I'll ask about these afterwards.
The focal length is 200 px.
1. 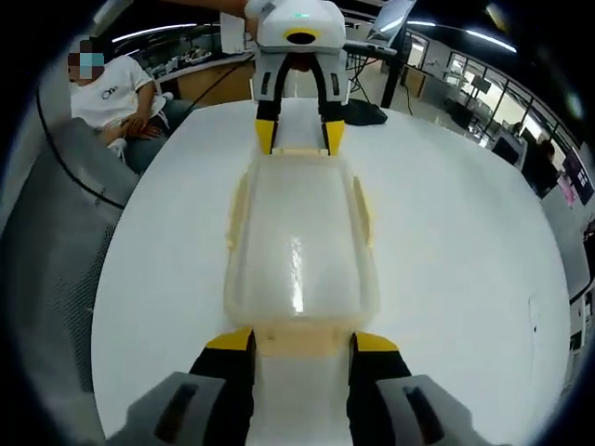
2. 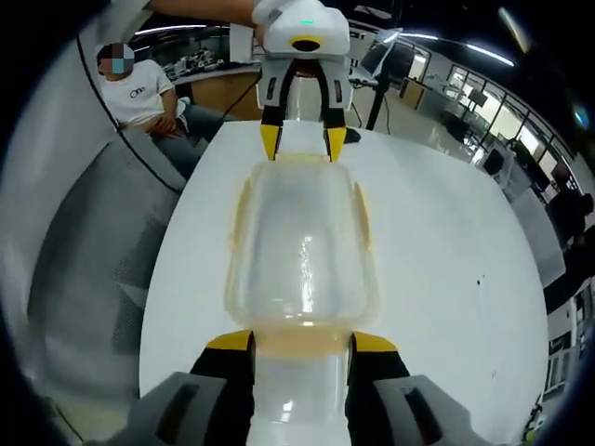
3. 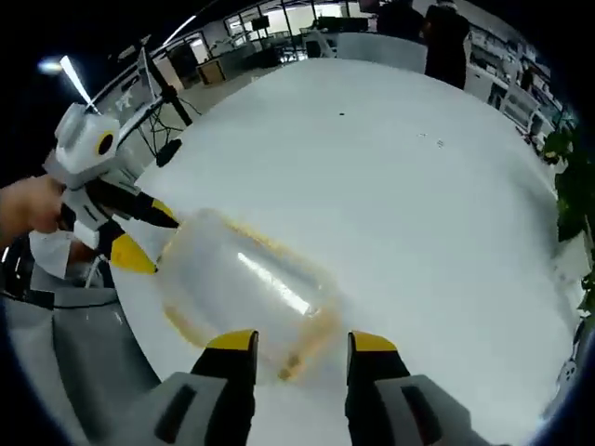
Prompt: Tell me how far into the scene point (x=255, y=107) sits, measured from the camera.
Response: approx. 44 centimetres

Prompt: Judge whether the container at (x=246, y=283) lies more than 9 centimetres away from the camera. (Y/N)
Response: Y

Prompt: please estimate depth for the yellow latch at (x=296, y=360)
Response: approx. 18 centimetres

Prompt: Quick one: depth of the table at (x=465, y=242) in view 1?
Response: approx. 17 centimetres

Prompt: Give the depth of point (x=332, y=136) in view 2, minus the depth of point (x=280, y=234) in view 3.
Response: -6 centimetres

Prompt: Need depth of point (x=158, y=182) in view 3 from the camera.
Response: approx. 39 centimetres

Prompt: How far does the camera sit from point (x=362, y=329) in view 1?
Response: approx. 13 centimetres

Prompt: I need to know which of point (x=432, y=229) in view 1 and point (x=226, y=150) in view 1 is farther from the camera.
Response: point (x=226, y=150) in view 1

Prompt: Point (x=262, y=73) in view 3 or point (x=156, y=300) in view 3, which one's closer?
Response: point (x=156, y=300) in view 3

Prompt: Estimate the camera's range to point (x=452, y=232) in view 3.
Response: approx. 19 centimetres

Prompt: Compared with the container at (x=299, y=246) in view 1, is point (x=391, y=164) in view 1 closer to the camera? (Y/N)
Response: N

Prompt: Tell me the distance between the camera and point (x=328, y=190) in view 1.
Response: approx. 19 centimetres

